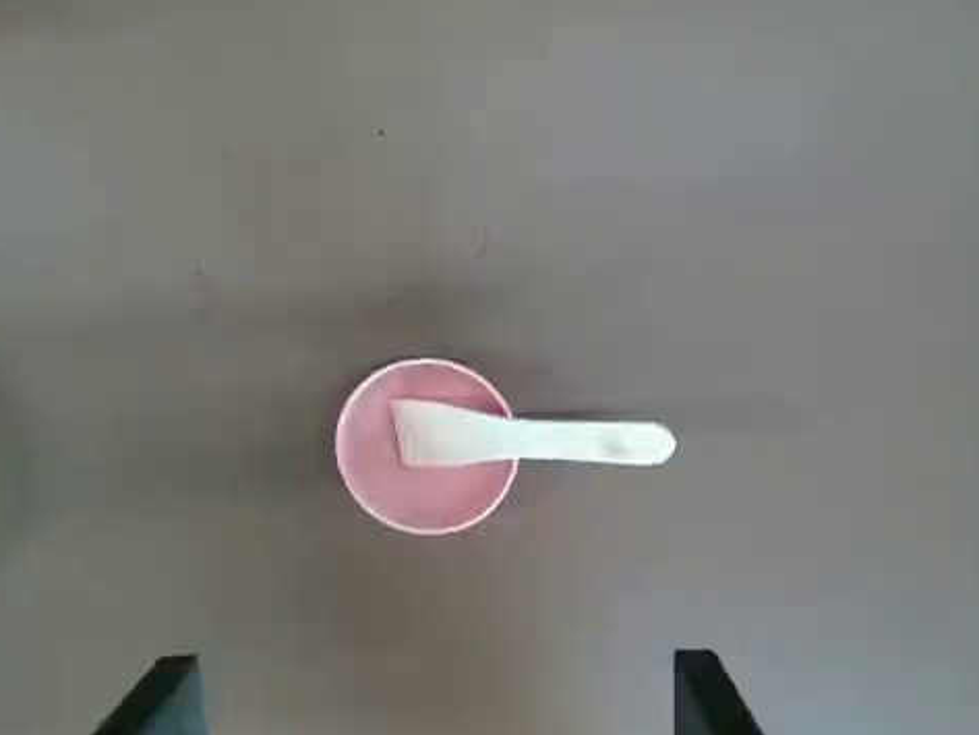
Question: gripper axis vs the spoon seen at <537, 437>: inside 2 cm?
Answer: no

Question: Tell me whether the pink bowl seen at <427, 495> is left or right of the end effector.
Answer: left

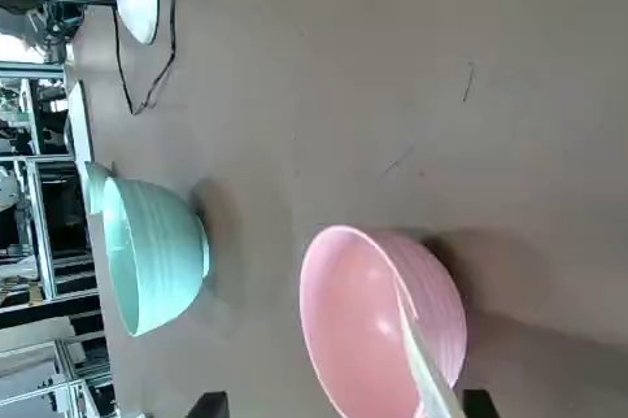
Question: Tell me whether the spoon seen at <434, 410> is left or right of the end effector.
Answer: right

